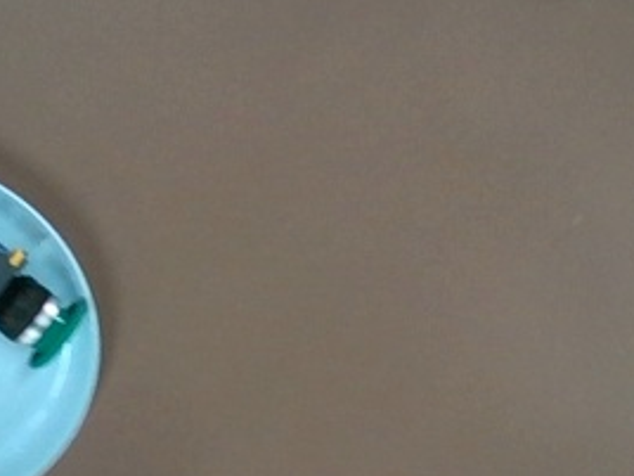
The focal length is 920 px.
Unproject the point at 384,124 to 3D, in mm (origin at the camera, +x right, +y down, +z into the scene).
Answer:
(32, -55, 469)

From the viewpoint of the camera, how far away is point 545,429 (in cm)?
55.1

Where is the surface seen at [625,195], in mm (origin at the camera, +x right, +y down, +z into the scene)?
(167, -22, 524)

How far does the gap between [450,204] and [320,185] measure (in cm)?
7.3

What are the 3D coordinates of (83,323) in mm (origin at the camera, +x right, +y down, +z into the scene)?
(-112, 41, 430)

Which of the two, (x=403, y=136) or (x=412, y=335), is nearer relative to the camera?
(x=403, y=136)

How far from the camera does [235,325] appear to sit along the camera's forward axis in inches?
18.51

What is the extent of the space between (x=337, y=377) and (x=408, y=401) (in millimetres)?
47

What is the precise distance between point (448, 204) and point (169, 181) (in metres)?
0.148

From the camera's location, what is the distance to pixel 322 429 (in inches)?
19.80

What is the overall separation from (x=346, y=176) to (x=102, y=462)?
7.67 inches

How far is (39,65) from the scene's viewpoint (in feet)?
1.338

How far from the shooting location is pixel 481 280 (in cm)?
50.9

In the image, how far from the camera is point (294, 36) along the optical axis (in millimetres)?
443

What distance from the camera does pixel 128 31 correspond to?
16.42 inches

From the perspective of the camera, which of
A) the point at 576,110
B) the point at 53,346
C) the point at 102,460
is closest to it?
the point at 53,346

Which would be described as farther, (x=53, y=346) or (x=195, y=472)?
(x=195, y=472)

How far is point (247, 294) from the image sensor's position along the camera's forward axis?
0.468 meters

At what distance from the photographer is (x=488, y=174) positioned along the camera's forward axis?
1.622ft

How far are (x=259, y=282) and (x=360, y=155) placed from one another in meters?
0.082

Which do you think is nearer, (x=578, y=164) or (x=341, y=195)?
(x=341, y=195)

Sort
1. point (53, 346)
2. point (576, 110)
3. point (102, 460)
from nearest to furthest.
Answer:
point (53, 346) → point (102, 460) → point (576, 110)
